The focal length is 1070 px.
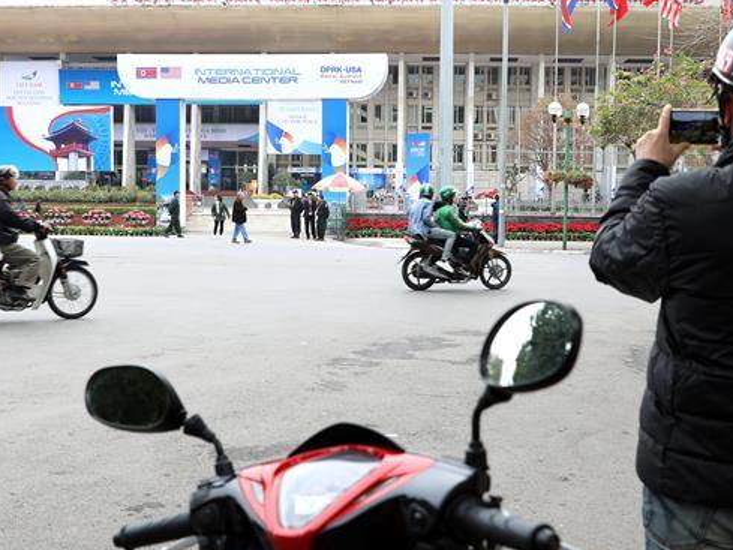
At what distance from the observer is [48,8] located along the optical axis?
6587 centimetres

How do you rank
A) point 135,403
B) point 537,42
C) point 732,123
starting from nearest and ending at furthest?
point 135,403, point 732,123, point 537,42

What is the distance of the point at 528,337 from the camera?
1.66 metres

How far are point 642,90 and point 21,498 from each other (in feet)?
126

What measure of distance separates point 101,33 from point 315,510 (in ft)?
236

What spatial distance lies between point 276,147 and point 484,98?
104 feet

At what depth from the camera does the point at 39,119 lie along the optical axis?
54.6 metres

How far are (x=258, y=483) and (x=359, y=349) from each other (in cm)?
835

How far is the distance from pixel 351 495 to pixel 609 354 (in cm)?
885

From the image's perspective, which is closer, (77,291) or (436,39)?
(77,291)

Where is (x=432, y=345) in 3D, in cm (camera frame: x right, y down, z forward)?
(63, 68, 1031)

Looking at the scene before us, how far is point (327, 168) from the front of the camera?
43831mm

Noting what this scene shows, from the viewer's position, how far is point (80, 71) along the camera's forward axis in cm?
6869

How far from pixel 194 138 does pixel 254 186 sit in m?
5.47

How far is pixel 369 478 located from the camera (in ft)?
4.68

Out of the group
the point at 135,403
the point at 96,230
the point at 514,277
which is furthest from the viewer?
the point at 96,230

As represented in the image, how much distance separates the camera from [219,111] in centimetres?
7900

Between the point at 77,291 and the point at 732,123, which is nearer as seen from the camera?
the point at 732,123

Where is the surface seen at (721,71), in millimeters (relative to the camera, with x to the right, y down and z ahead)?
(699, -401, 2118)

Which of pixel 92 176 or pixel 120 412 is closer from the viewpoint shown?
pixel 120 412

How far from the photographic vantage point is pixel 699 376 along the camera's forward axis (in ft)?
6.64

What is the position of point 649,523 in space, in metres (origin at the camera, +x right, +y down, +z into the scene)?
(0.57, 0.50, 2.14)

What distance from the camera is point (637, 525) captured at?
4746 millimetres
